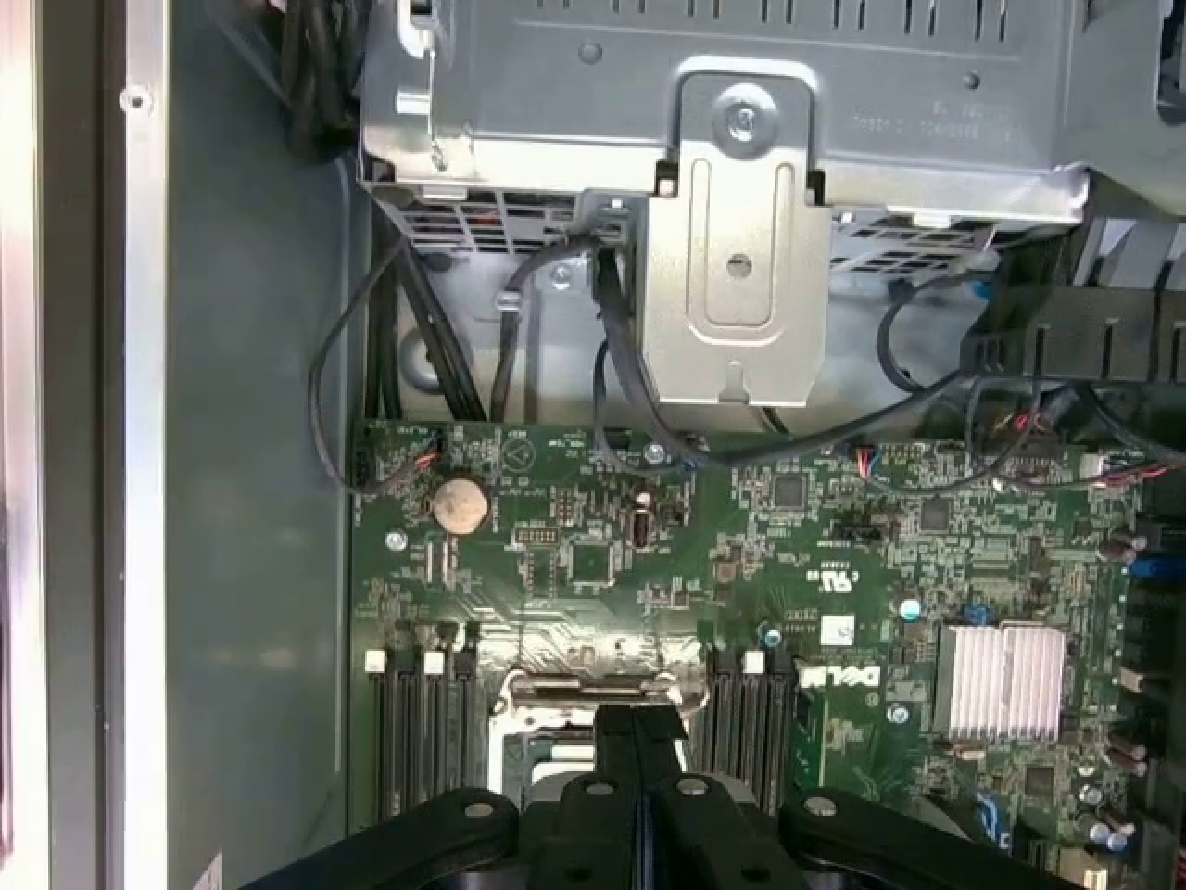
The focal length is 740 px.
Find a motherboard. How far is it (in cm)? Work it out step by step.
Position in the image: (903, 649)
Edges: (350, 620), (1117, 675)
Size in the image = √((1117 − 350)² + (675 − 620)²) = 769 px
Real size ≈ 30.4 cm
Distance from the camera = focal length × real size ÷ size in the image = 740 × 30.4 ÷ 769 = 29.3 cm
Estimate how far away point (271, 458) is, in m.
0.197
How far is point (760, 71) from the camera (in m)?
0.188
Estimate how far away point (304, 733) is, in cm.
23.7
